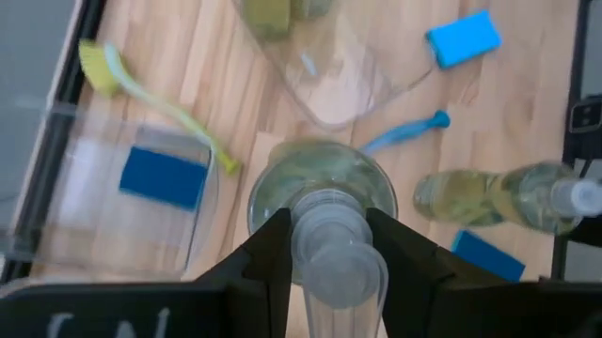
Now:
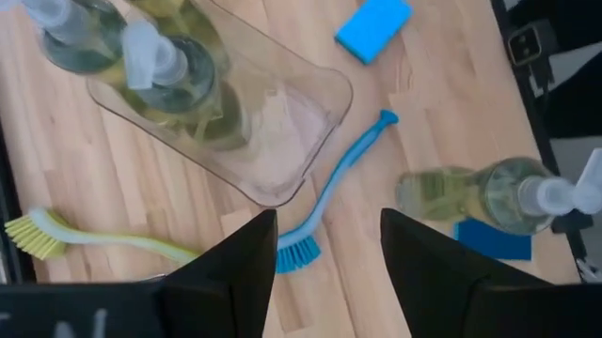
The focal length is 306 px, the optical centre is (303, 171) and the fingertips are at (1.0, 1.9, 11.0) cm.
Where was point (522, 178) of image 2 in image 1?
[556, 179]
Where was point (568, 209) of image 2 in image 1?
[598, 211]
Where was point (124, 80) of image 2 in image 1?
out of view
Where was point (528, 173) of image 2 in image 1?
[561, 175]
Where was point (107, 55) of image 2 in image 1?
out of view
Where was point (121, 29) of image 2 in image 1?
out of view
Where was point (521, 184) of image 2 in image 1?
[555, 184]
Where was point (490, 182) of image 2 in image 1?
[526, 178]
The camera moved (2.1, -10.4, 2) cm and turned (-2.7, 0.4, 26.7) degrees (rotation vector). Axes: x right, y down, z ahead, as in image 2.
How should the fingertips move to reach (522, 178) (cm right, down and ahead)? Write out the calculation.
Match in image 1: (556, 179)
Lens distortion: small
With the camera's turn undone = (556, 179) rotated by (2.7, -0.4, -26.7) degrees = (528, 51)
Shift in y = 51 - 178 = -127 px
Pixels from centre = 51 - 171 = -120 px
Depth = (focal length · move down - pixels from centre · move ahead) / shift = (306 · (-10.4) - (-120) · 2) / (-127) = (-3182.4 - (-240)) / (-127) = -2942.4 / (-127) = 23.2 cm
Right of the camera ≈ 16.9 cm
Down from the camera ≈ 0.5 cm
From the fingertips = (right, down, depth) - fingertips = (16.9, 0.5, 23.2) - (1.0, 1.9, 11.0) = (15.9, -1.4, 12.2) cm
Between the fingers? no
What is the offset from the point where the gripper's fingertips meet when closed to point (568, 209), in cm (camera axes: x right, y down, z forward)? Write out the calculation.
Match in image 1: (598, 211)
Lens distortion: small
With the camera's turn undone = (598, 211) rotated by (2.7, -0.4, -26.7) degrees = (579, 61)
Shift in y = 61 - 209 = -148 px
Pixels from centre = 61 - 171 = -110 px
Depth = (focal length · move down - pixels from centre · move ahead) / shift = (306 · (-10.4) - (-110) · 2) / (-148) = (-3182.4 - (-220)) / (-148) = -2962.4 / (-148) = 20.0 cm
Right of the camera ≈ 17.6 cm
Down from the camera ≈ 2.5 cm
From the fingertips = (right, down, depth) - fingertips = (17.6, 2.5, 20.0) - (1.0, 1.9, 11.0) = (16.6, 0.6, 9.0) cm
Between the fingers? no
